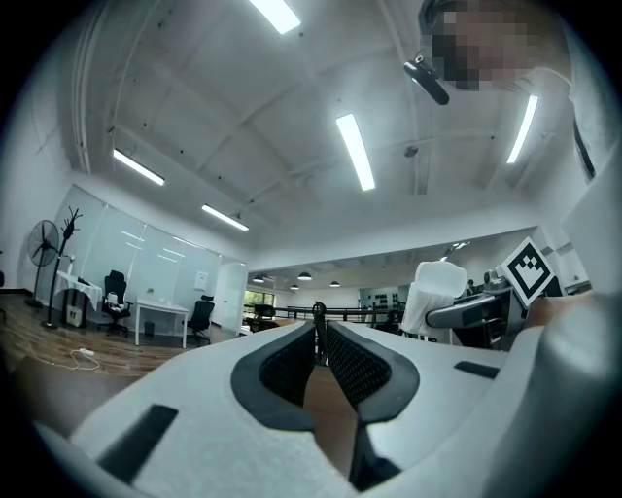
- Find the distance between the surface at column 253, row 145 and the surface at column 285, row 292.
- 4.74m.
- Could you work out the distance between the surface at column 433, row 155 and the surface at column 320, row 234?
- 2.98m.
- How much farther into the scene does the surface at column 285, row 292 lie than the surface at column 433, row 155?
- 3.34m.
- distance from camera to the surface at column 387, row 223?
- 2.91m.
